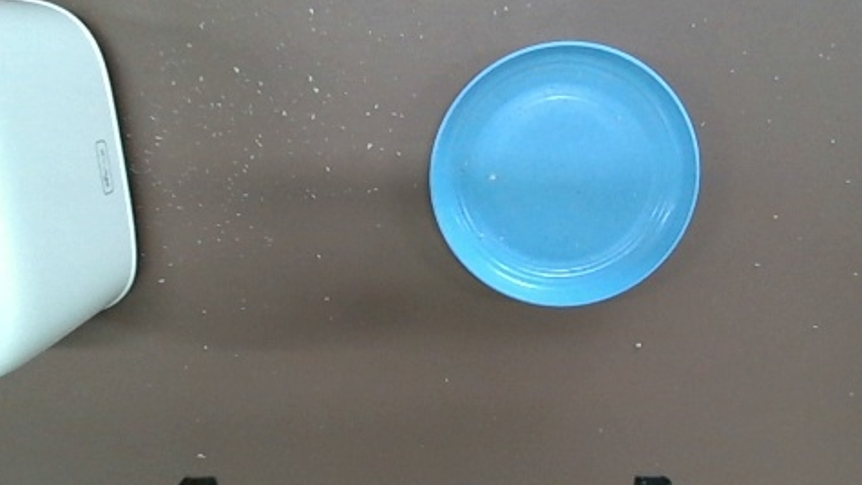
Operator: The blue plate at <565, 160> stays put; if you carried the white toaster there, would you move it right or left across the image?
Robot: right
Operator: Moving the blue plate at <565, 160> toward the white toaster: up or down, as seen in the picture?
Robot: down
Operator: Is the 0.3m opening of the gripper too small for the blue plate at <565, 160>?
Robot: No.
